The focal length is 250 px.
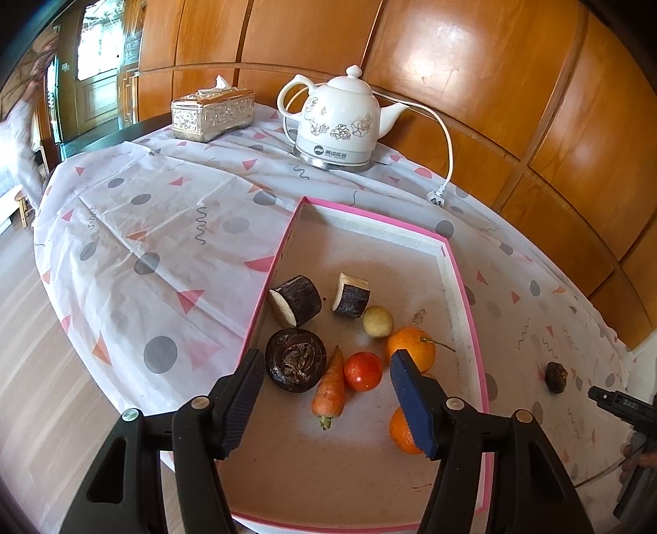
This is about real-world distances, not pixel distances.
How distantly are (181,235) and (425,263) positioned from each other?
0.933ft

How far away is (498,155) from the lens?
373 mm

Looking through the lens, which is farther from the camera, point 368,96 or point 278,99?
point 278,99

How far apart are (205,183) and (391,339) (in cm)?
31.4

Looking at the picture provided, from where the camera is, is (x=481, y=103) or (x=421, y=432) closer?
(x=421, y=432)

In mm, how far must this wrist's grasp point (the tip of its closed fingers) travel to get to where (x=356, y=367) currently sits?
43

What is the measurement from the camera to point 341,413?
0.534 feet

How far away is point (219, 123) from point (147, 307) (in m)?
0.43

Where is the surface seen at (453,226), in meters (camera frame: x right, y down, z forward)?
(0.194, -0.092, 0.343)

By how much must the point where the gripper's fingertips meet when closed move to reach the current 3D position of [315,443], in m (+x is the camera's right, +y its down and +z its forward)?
(-0.007, 0.070, 0.015)

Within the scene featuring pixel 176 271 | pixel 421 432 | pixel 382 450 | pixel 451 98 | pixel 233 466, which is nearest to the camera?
pixel 421 432

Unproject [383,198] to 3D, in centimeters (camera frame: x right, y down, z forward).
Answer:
(8.1, -12.5, 34.0)

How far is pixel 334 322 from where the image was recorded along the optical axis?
0.21 m

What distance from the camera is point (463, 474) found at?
0.139 ft

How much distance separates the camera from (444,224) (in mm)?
343

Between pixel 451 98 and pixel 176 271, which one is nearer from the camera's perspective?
pixel 176 271

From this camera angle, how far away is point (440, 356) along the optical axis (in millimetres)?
211

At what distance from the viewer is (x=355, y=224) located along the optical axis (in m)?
0.29

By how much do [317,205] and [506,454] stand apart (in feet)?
0.92

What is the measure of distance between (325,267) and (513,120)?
0.48 metres

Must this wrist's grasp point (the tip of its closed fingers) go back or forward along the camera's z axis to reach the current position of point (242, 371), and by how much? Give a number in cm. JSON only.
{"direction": "back", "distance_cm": 3.9}

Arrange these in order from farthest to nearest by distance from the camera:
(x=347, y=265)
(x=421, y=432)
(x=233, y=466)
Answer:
(x=347, y=265) → (x=233, y=466) → (x=421, y=432)

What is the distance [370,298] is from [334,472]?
15.6cm

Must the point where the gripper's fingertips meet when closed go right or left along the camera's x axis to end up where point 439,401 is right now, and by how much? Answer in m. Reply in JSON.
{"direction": "right", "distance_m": 0.039}

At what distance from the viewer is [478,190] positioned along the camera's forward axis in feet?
1.44

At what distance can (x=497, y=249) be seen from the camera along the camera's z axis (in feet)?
1.15

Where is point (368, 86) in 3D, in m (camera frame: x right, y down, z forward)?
(0.072, -0.349, 0.336)
